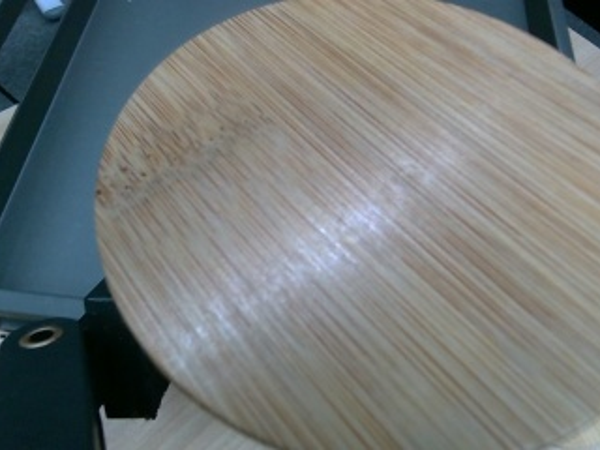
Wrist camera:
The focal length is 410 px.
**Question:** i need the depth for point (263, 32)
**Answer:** Looking through the camera, point (263, 32) is about 8.2 cm away.

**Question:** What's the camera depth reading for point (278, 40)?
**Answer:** The depth of point (278, 40) is 8.0 cm.

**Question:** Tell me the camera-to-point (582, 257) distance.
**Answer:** In camera coordinates, point (582, 257) has a depth of 5.9 cm.

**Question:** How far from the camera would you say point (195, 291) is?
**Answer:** Point (195, 291) sits 6.1 cm from the camera.

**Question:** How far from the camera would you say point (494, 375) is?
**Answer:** The range from the camera to point (494, 375) is 5.4 cm.

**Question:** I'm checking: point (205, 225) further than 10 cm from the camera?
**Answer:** No.

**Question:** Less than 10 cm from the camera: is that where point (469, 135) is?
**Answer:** Yes.

